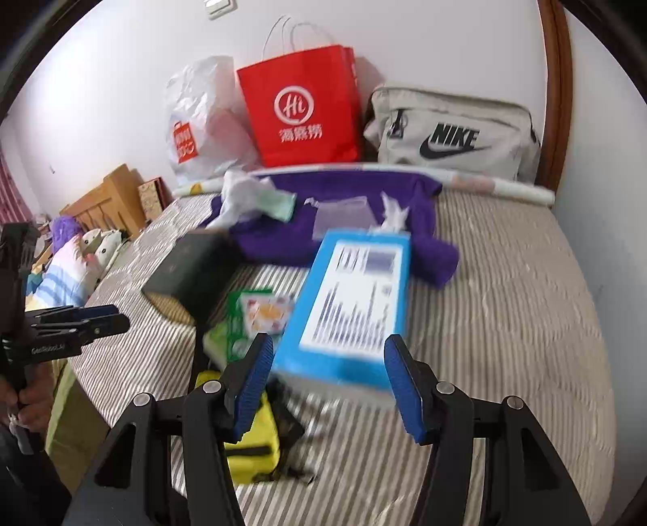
Now find how far the blue box located at column 351, row 300 is from the pale green cuff located at column 278, row 204. A rough figure will do. Somewhere around 25 cm.
Check whether the distance from the camera to the pale green cuff located at column 278, row 204 is below 70 cm. (yes/no) yes
Depth of the knotted white cloth located at column 395, row 214 from the viewer? A rough figure will do. Close to 34 cm.
When you look at this picture and think about how far things are from the camera, which would you say is nearer, the dark green box located at column 190, row 272 or the blue box located at column 351, row 300? The blue box is closest.
How far does the long paper roll located at column 484, row 182 lie from the point of view of this shot? A rough figure will do. It's 36 cm away.
From the camera, how far is the green snack packet located at column 251, row 319? A rough figure will do. It's about 23 cm away.
